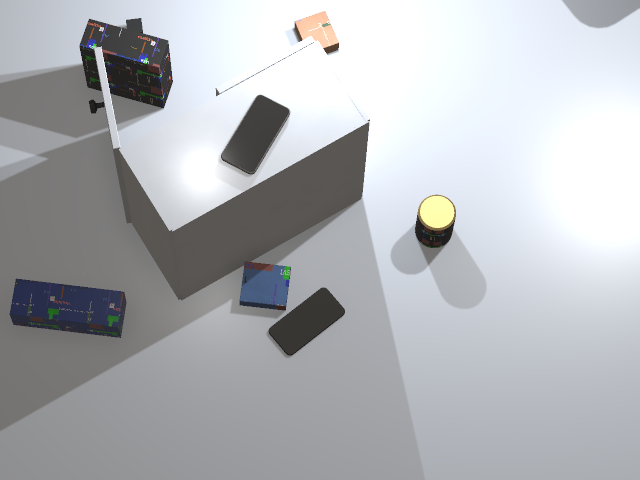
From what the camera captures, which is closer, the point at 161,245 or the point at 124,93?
the point at 161,245

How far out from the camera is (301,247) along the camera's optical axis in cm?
443.7

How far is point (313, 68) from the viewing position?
162.76 inches

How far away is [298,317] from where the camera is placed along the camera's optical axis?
438.0cm

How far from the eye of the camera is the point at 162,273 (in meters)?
4.412

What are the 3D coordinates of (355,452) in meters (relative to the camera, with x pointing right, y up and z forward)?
(0.068, -0.405, 4.300)

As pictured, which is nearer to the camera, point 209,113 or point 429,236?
point 209,113

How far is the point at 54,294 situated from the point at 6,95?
0.464 m

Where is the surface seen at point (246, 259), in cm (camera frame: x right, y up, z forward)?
(-14.3, -3.8, 439.9)

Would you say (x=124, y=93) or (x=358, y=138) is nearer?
(x=358, y=138)

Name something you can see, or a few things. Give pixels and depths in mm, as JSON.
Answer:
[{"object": "phone", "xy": [255, 134], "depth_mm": 4079}]

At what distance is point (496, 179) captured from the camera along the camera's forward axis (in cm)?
449.2

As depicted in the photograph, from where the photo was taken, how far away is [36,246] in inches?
174.34

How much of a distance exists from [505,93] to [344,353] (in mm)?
639

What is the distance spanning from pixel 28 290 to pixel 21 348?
0.389 feet

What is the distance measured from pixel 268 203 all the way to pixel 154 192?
0.797 feet

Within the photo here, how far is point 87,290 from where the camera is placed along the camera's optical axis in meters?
4.328

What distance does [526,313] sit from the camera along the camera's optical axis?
14.433 ft
